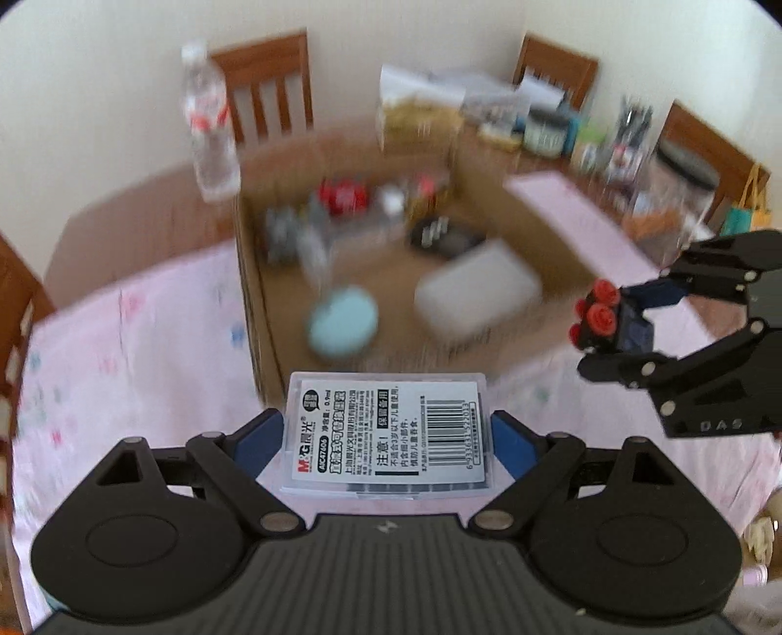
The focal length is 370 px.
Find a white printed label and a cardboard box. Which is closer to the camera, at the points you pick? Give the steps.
White printed label: at (416, 433), depth: about 13.7 cm
Cardboard box: at (278, 296), depth: about 30.6 cm
Comparison: 13.7 < 30.6
Answer: white printed label
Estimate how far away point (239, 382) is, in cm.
27.0
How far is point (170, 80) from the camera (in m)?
0.787
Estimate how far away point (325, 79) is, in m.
1.028
